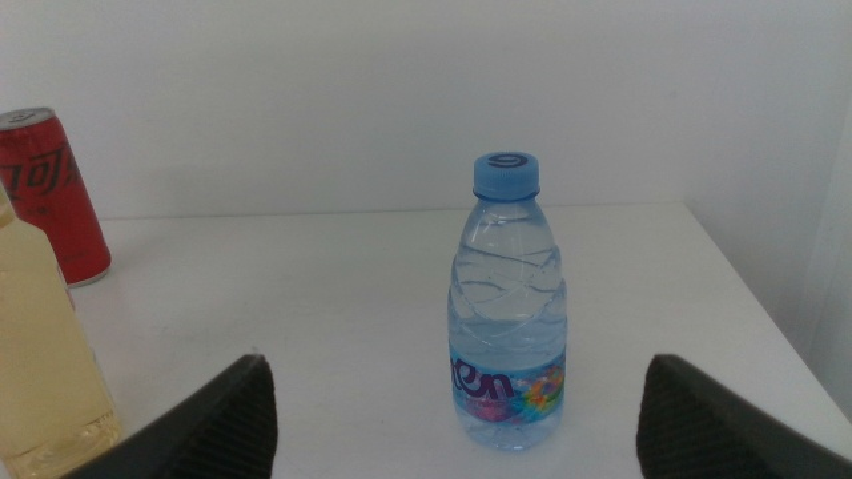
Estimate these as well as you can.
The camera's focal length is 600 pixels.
how far do I still have to push forward to be even with the tea bottle located at column 39, row 353
17.3 cm.
What left-right shift would put the TCP in line with the tea bottle located at column 39, row 353?
20.8 cm left.
